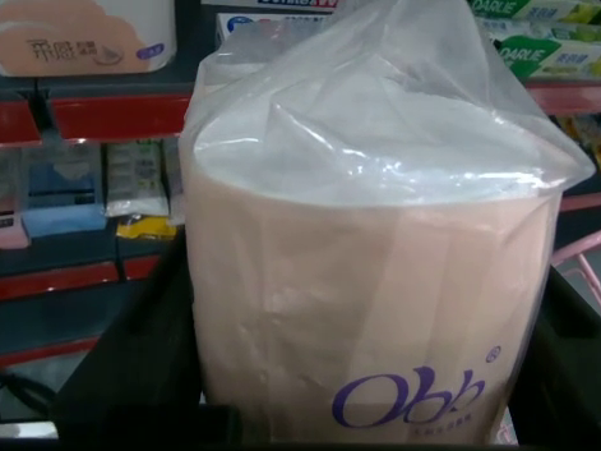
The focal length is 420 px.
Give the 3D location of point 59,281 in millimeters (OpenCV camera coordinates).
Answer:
(-408, 95, 714)

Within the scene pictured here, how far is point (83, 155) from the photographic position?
73.0 centimetres

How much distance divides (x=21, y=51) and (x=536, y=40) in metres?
0.485

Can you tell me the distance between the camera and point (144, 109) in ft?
1.211

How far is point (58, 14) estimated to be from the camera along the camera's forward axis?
0.301 metres

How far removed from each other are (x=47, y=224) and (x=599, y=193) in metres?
1.185

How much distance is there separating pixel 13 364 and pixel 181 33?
995mm

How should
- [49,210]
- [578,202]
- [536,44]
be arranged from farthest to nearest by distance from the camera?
1. [578,202]
2. [49,210]
3. [536,44]

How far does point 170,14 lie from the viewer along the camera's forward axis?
13.43 inches

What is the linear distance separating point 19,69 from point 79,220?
0.408 m

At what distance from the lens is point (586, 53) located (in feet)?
1.581

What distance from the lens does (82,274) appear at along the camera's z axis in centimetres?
71.9

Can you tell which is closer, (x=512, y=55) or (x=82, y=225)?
(x=512, y=55)

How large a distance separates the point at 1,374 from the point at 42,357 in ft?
0.286

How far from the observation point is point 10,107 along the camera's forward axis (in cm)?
34.3

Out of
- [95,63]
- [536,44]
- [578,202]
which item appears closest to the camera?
[95,63]

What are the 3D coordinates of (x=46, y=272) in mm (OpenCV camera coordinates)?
(-419, 78, 696)

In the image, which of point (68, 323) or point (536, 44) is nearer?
point (536, 44)

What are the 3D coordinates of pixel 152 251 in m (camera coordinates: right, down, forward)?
(-0.260, 0.045, 0.737)

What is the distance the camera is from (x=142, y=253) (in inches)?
28.91

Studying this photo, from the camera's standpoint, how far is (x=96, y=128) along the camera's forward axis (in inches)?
14.55
